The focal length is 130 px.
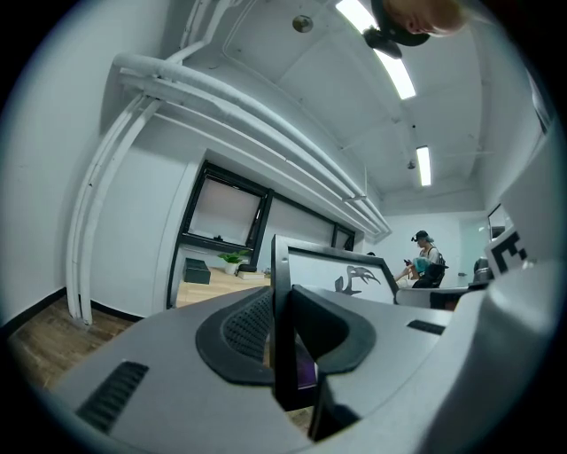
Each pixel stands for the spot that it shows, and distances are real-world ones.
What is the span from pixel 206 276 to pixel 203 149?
1136 millimetres

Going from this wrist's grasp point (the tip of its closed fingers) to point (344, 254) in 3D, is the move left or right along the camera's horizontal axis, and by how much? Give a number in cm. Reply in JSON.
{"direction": "right", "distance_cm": 6.9}

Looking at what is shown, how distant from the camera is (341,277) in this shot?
138mm

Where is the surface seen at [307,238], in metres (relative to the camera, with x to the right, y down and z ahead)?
(0.471, 0.280, 2.369)

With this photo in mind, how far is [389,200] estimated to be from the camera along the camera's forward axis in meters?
3.503

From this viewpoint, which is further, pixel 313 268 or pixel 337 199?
pixel 337 199

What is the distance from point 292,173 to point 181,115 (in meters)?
1.421

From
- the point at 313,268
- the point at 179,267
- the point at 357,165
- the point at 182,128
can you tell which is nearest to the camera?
the point at 313,268

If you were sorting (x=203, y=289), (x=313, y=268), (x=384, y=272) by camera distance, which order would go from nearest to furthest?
(x=313, y=268) → (x=384, y=272) → (x=203, y=289)

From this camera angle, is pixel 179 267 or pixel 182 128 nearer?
pixel 182 128

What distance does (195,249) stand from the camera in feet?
4.327

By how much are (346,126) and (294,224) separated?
1994mm

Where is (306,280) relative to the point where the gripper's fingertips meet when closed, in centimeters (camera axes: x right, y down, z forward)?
(1.7, 0.4, 1.7)

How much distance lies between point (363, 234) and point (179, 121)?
4041mm

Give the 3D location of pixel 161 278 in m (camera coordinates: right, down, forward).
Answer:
(-1.005, 0.466, 0.846)

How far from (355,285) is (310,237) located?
91.48 inches

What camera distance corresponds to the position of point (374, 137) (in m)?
1.950

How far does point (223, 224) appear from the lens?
5.327 ft

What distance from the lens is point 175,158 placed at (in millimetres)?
938

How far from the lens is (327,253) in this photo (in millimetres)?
147

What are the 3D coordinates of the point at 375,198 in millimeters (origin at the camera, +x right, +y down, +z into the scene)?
(2727, -738, 3402)

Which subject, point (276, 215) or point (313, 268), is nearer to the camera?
point (313, 268)

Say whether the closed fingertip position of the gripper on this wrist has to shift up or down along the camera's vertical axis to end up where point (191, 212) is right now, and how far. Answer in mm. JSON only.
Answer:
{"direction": "up", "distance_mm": 173}

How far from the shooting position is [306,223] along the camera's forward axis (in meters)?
2.353

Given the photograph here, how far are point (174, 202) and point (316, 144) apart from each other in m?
2.066

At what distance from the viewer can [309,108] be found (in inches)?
69.22

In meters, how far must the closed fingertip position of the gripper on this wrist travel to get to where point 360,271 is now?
0.099
